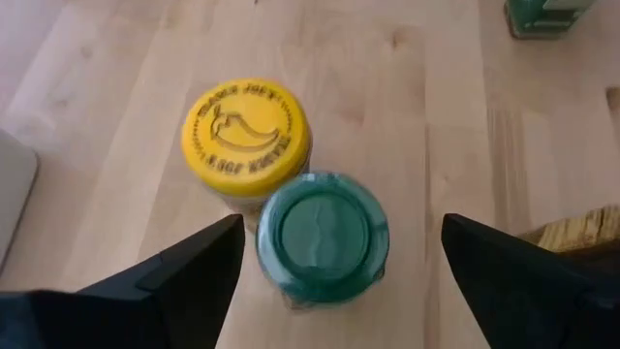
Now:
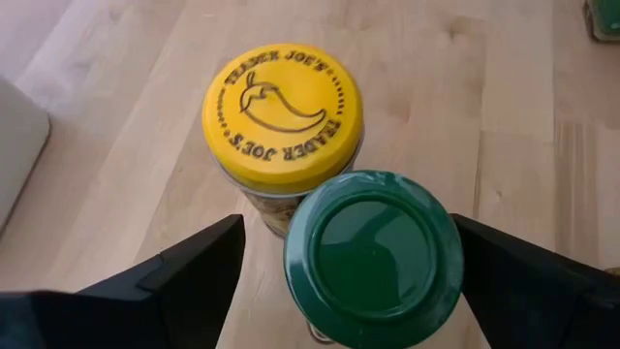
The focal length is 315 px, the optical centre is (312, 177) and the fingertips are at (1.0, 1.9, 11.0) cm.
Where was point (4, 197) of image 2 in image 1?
[4, 229]
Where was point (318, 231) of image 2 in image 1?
[280, 223]
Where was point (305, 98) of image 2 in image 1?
[261, 121]
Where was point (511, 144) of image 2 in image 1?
[452, 135]
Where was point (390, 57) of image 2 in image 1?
[342, 68]
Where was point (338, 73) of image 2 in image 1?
[286, 98]
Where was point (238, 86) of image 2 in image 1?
[208, 117]
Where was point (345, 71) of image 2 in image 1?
[291, 96]
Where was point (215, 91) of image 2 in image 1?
[190, 122]
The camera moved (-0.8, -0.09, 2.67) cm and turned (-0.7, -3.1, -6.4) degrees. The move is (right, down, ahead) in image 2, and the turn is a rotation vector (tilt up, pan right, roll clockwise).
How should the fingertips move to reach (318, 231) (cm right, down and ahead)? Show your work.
Match in image 1: (280, 223)
Lens distortion: small
With the camera's turn undone = (280, 223) rotated by (0.7, 3.1, 6.4) degrees = (292, 216)
Parallax in x = 292 - 318 = -26 px
Pixels from centre = 292 - 312 = -20 px
Depth = (focal length · move right - pixels from centre · move ahead) / parallax = (315 · (-0.8) - (-20) · 2.67) / (-26) = (-252 - (-53.4)) / (-26) = -198.6 / (-26) = 7.6 cm
Right of the camera = (x - centre x) · depth / focal length = (318 - 312) · 7.6 / 315 = 0.1 cm
Down from the camera = (y - centre y) · depth / focal length = (231 - 177) · 7.6 / 315 = 1.3 cm
Offset = (right, down, depth) - fingertips = (0.1, 1.3, 7.6) - (1.0, 1.9, 11.0) = (-0.9, -0.6, -3.4) cm
If I closed now, would that point be between the fingertips? maybe
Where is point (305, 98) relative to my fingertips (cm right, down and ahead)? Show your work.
Match in image 1: (261, 121)
Lens distortion: small
With the camera's turn undone = (261, 121) rotated by (0.7, 3.1, 6.4) degrees = (285, 113)
Parallax in x = 285 - 305 = -20 px
Pixels from centre = 285 - 312 = -27 px
Depth = (focal length · move right - pixels from centre · move ahead) / parallax = (315 · (-0.8) - (-27) · 2.67) / (-20) = (-252 - (-72.09)) / (-20) = -179.91 / (-20) = 9.0 cm
Right of the camera = (x - centre x) · depth / focal length = (305 - 312) · 9.0 / 315 = -0.2 cm
Down from the camera = (y - centre y) · depth / focal length = (98 - 177) · 9.0 / 315 = -2.3 cm
Offset = (right, down, depth) - fingertips = (-0.2, -2.3, 9.0) - (1.0, 1.9, 11.0) = (-1.2, -4.2, -2.0) cm
If I closed now, would that point be between the fingertips? no
